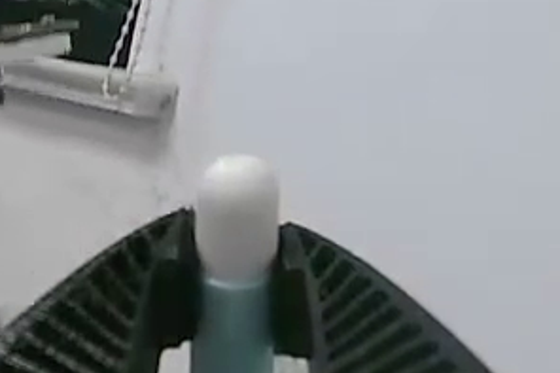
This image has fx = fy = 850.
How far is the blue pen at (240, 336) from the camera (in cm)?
12.8
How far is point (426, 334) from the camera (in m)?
0.099
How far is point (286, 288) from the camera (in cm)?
11.8
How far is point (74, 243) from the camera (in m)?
0.686
